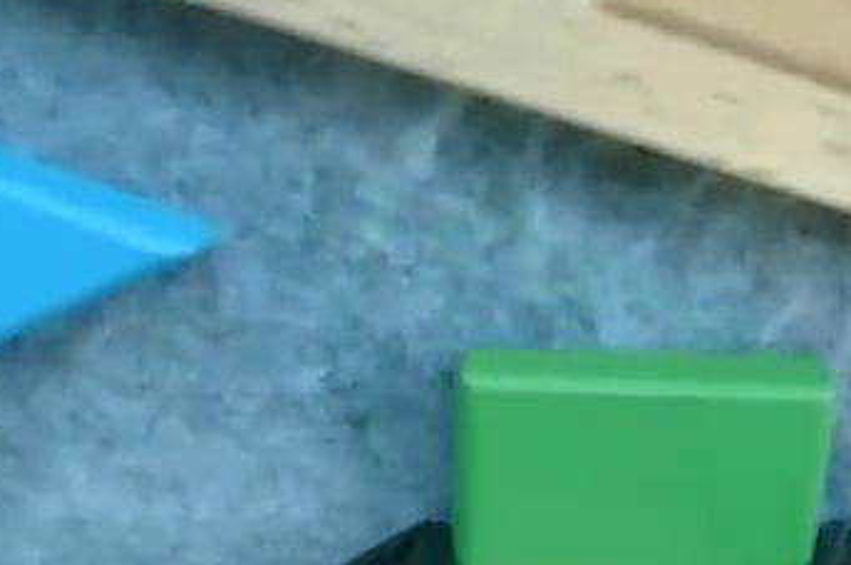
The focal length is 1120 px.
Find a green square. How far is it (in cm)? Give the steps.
Pixel: (641, 511)
Endpoints: (456, 518), (815, 525)
Apparent size = √((815 − 456)² + (525 − 518)²) = 359 px
True size ≈ 3.4 cm
Distance from the camera = focal length × true size ÷ apparent size = 1120 × 3.4 ÷ 359 = 10.6 cm
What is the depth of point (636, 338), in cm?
10.9
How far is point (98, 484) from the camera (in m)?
0.116
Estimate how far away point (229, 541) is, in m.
0.119
